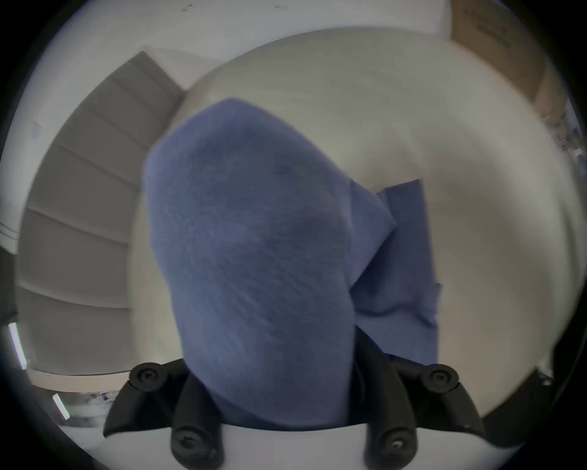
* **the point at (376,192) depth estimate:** 6.2 inches
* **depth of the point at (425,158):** 5.7 inches
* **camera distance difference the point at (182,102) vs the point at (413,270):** 13.4 inches
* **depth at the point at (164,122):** 18.0 inches
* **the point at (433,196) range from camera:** 5.3 inches
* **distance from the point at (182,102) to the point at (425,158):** 32.7 inches
